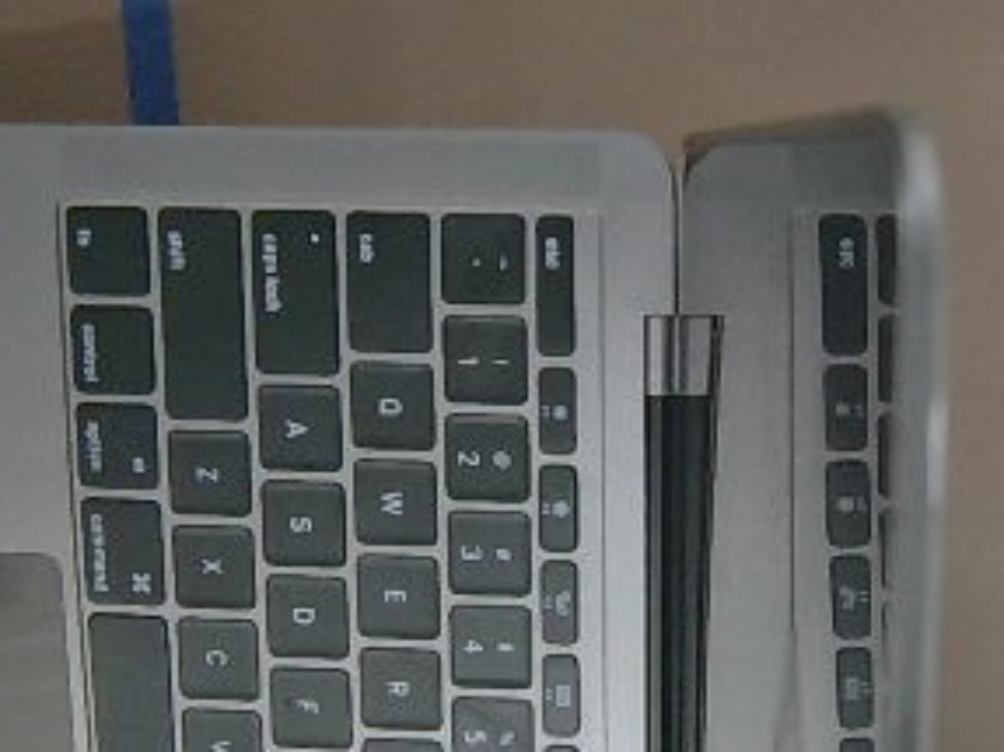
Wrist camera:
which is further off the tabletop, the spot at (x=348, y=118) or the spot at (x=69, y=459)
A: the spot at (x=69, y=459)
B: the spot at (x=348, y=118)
A: the spot at (x=69, y=459)
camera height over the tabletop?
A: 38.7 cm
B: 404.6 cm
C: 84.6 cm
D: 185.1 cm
A: 38.7 cm
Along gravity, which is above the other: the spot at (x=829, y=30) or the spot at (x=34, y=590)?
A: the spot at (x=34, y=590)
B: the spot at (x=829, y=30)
A: the spot at (x=34, y=590)
